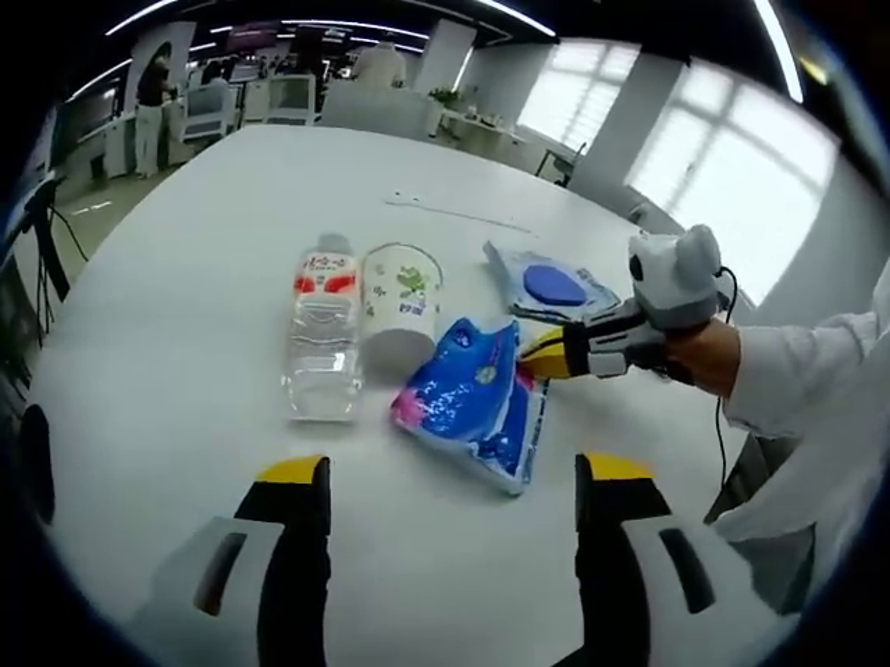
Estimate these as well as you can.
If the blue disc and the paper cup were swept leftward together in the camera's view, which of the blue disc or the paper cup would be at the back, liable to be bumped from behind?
the blue disc
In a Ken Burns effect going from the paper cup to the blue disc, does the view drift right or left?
right
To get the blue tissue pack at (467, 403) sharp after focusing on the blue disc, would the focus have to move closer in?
yes
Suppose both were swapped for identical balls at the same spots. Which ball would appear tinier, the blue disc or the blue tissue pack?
the blue disc
